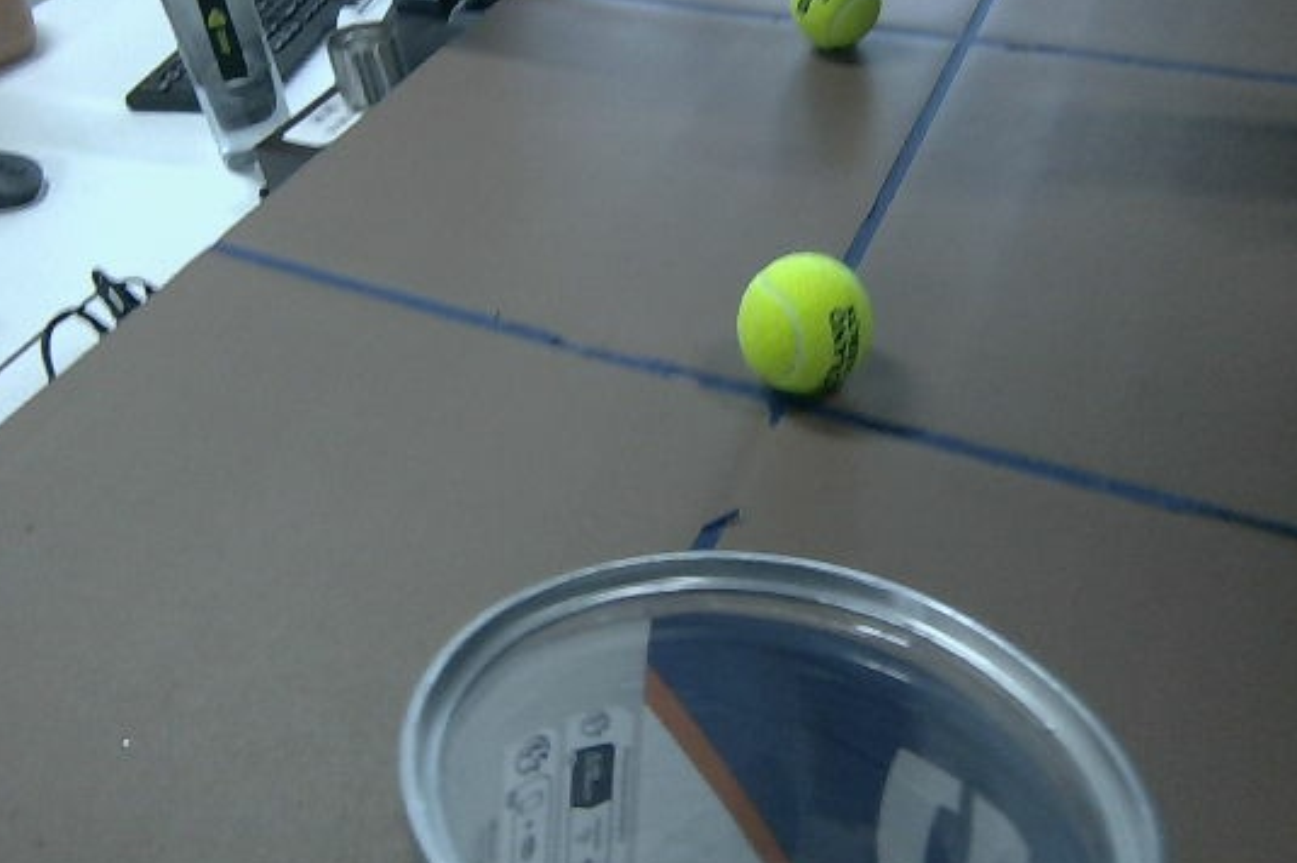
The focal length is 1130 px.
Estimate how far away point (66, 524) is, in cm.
56.5
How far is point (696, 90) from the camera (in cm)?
84.3
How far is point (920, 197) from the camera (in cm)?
71.2
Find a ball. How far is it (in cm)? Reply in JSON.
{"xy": [801, 326], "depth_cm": 55.8}
